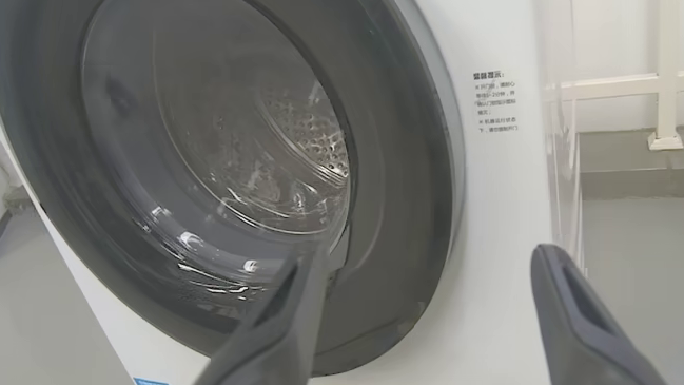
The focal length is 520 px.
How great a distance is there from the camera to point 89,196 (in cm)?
59.3

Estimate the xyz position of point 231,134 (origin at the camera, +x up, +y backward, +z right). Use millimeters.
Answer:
(58, -546, -110)

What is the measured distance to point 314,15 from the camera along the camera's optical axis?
36.8 centimetres

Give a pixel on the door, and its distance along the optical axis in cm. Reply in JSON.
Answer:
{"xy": [46, 113], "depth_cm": 56.2}

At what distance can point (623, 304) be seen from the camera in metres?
0.828

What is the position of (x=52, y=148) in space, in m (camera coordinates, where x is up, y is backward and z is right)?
(0.045, -0.579, -0.297)

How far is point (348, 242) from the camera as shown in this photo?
466mm

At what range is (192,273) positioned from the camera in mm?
587

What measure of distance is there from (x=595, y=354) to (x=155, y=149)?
1.937 ft

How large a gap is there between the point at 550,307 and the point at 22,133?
2.001 feet

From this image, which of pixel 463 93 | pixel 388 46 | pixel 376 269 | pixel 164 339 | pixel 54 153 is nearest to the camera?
pixel 388 46

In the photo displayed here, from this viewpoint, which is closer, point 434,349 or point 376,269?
point 376,269

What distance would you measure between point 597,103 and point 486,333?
103.3cm

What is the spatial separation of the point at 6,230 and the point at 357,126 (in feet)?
6.849

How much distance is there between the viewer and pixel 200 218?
62.1 centimetres

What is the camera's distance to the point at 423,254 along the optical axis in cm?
40.2

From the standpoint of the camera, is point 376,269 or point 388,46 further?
point 376,269

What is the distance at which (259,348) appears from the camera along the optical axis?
0.084 m
